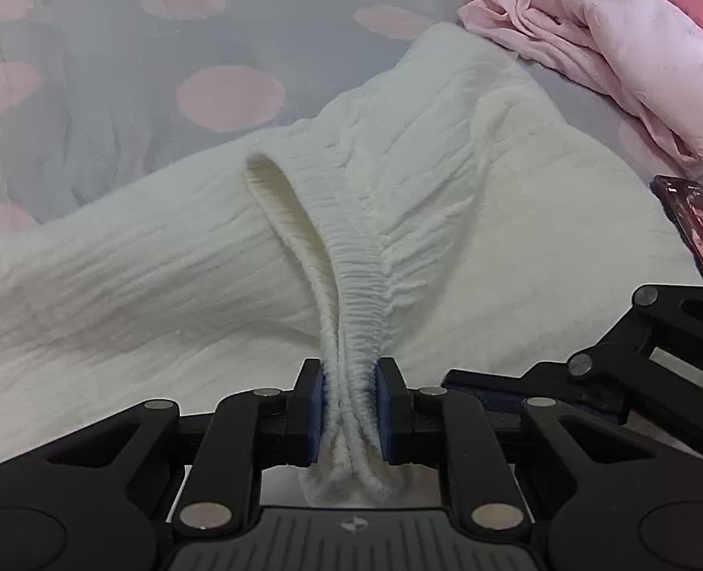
### How far from the camera would you say the cream crinkled garment at <97, 288> is in centimetres?
16.5 centimeters.

### From this vantage point, how far off is the spot at <178, 180> in centimetres?
18.8 centimeters.

### How far is the rolled pale pink garment at <649, 54> from where the picture was taken in centimetres?
35.2 centimeters.

### If I drew a straight line from the elastic waistband at <350, 288> to the rolled pale pink garment at <649, 54>, how long would it be in centimetres?
38.6 centimeters.

### What's the distance to the spot at <589, 26> from the camera position in centimetres?
36.8 centimeters.

